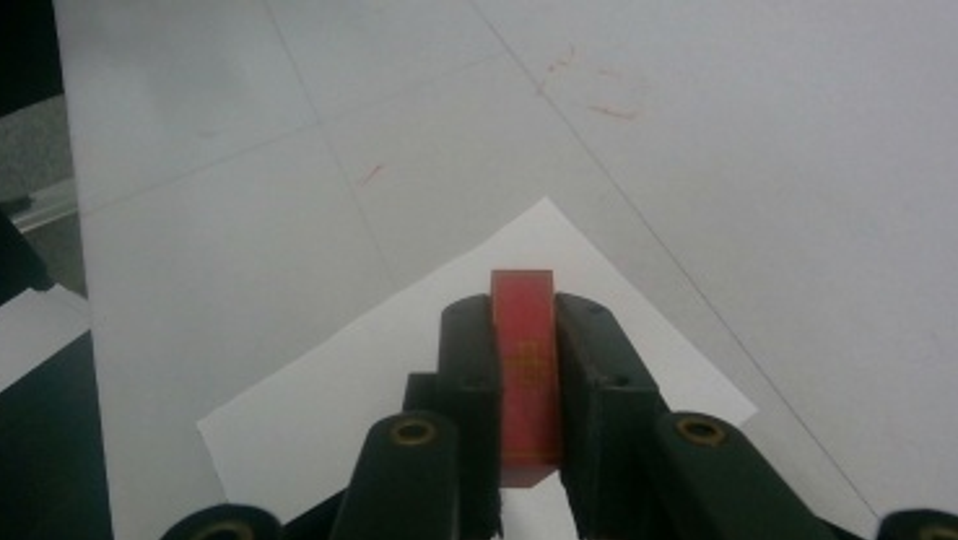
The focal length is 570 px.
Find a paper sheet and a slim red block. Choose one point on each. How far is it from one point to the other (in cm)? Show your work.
Paper sheet: pixel (284, 434), depth ≈ 17.8 cm
Slim red block: pixel (523, 328), depth ≈ 9.9 cm
Gap in the image plane ≈ 7.7 cm
Depth gap = 17.8 - 9.9 = 7.9 cm
Total distance = √(gap in the image plane² + depth gap²) = √(7.7² + 7.9²) = 11.0 cm
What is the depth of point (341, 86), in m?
0.255
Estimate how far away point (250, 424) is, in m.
0.181
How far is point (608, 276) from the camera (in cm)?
19.5
